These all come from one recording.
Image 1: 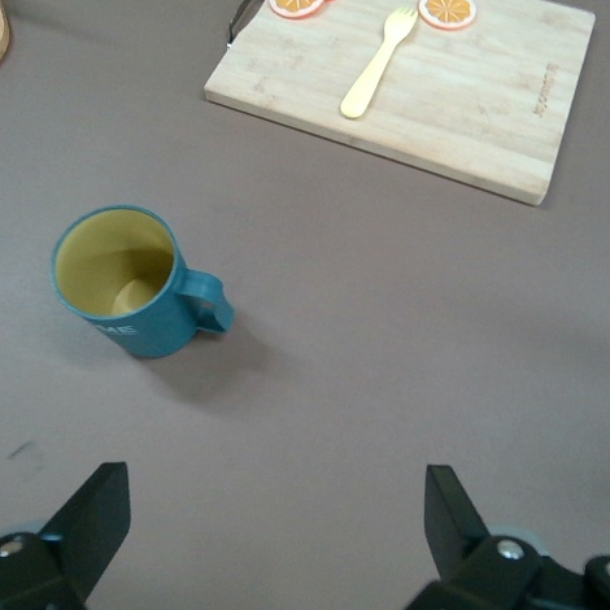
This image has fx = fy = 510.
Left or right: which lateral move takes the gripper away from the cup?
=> Right.
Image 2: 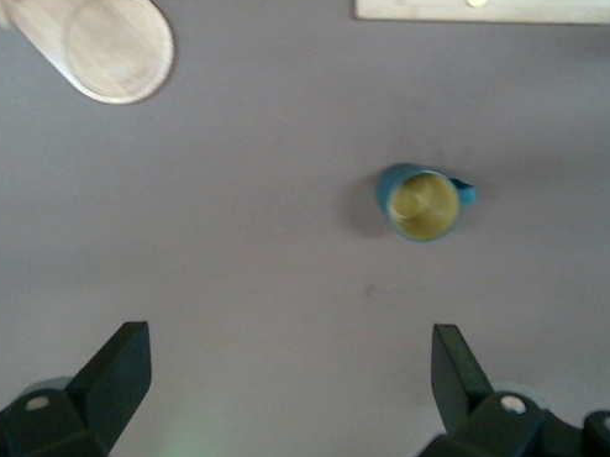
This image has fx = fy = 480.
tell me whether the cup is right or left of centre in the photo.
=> Right.
